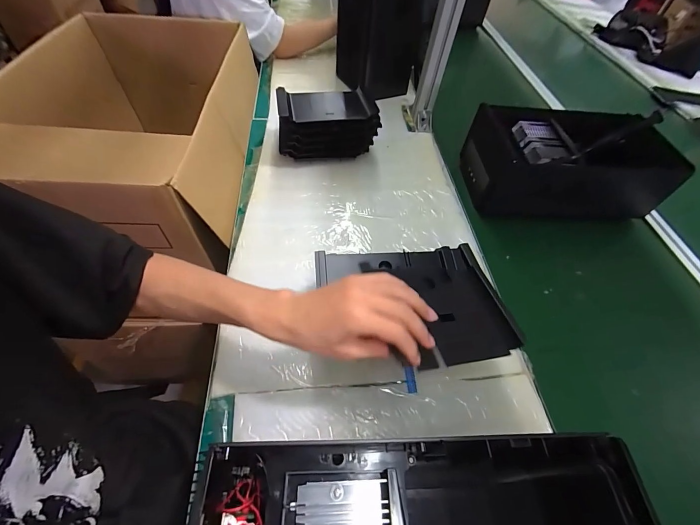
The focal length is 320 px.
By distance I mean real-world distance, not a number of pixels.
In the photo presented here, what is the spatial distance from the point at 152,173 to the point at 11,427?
0.548m

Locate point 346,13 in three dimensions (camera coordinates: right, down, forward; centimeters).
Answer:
(-0.9, -77.5, 101.2)

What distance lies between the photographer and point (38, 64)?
854 millimetres

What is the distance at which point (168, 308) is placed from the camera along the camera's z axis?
1.161ft

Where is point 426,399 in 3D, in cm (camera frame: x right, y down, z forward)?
(10.1, 17.8, 42.1)

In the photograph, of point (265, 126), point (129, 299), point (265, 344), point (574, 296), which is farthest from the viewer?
point (265, 126)

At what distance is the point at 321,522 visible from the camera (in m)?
0.271

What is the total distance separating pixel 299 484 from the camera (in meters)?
0.284

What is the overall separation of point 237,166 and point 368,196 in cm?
29.9

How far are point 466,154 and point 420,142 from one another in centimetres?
12.2

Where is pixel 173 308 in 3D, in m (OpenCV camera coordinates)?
(-0.187, 0.049, 0.352)

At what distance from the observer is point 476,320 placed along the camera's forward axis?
38.4cm

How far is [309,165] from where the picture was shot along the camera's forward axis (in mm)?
685

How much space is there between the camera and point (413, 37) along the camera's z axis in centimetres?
119.1

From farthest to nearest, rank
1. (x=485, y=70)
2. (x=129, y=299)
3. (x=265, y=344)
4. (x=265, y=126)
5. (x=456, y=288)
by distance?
(x=485, y=70) > (x=265, y=126) > (x=265, y=344) > (x=456, y=288) > (x=129, y=299)

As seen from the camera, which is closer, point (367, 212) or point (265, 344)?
point (265, 344)

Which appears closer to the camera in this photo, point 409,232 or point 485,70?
point 409,232

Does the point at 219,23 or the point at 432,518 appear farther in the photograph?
the point at 219,23

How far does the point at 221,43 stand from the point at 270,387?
33.73 inches

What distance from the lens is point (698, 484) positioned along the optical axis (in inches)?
15.13

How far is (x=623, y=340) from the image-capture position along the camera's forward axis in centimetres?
49.6

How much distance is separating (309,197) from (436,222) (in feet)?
0.815

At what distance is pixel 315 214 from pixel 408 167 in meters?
0.241
